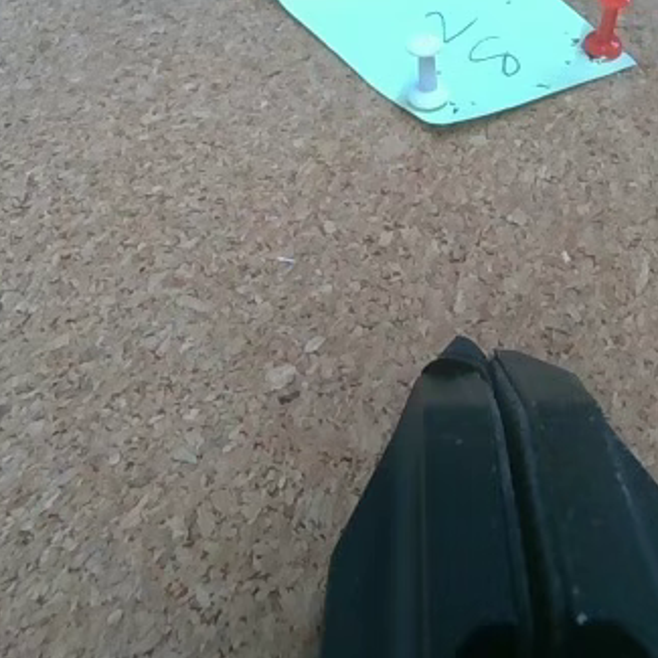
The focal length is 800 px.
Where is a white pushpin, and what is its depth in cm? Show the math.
Pixel: (426, 94)
Edge pixels: (428, 35), (428, 110)
Size in pixels = 110 − 35 = 75 px
Real size ≈ 1.5 cm
Distance = focal length × real size / size in pixels = 800 × 1.5 / 75 = 16.0 cm
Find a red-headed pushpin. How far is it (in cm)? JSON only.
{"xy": [600, 43], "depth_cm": 16.2}
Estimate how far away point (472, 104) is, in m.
0.15
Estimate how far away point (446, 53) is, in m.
0.16
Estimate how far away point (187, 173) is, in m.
0.14
